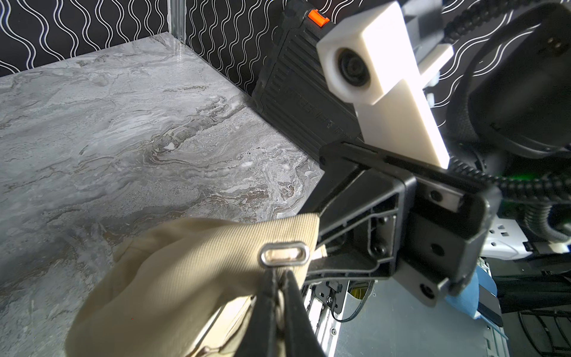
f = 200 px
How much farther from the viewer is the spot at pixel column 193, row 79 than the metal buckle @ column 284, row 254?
48.0 centimetres
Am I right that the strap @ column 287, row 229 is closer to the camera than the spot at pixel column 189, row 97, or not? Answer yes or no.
yes
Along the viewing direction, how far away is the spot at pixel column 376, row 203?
10.6 centimetres
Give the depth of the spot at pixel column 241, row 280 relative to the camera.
9.4 centimetres
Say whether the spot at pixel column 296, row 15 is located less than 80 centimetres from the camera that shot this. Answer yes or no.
yes
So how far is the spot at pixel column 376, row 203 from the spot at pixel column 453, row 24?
9.0 centimetres
